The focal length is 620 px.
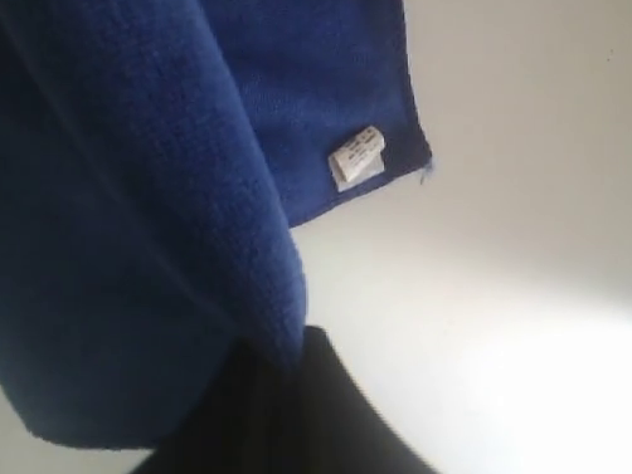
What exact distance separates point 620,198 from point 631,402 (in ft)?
0.554

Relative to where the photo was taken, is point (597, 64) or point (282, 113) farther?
point (597, 64)

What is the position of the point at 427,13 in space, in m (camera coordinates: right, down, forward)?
(0.052, -0.106, 0.293)

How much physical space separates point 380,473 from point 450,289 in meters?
0.270

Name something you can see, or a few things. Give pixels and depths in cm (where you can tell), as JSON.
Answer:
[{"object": "white label", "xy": [356, 156], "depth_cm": 25.6}, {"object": "towel", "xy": [107, 185]}]

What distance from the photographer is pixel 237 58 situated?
212 mm

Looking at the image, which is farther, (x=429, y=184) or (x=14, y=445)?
(x=429, y=184)

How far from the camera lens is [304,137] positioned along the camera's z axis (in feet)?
0.777

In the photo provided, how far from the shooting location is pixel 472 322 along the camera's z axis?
1.157ft

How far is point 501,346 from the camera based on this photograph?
375 mm

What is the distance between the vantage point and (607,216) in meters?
0.441

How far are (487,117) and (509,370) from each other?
153 mm

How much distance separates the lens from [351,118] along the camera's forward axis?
0.252 metres

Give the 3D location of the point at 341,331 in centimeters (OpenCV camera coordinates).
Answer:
(1.2, 4.3, 28.5)

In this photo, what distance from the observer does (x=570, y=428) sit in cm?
44.5

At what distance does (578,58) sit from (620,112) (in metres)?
0.069

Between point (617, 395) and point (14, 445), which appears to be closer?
point (14, 445)

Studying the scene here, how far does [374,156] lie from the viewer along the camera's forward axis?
0.862 ft
